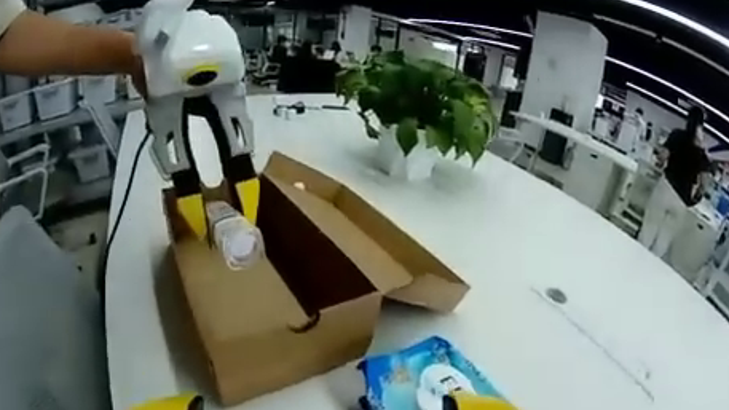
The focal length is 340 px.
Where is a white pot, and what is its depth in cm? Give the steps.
Position in the image: (413, 168)
Edges: (378, 152), (436, 158)
Apparent span = √((436 − 378)² + (158 − 152)²) = 58 px
Physical span ≈ 13.7 cm
Distance from the camera = focal length × physical span ÷ apparent span = 340 × 13.7 ÷ 58 = 80.3 cm
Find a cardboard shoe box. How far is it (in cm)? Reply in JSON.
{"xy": [311, 224], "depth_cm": 37.8}
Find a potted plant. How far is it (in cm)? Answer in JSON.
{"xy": [421, 109], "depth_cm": 62.1}
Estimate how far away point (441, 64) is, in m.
0.575
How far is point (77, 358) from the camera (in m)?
0.274
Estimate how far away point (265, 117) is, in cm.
118.5
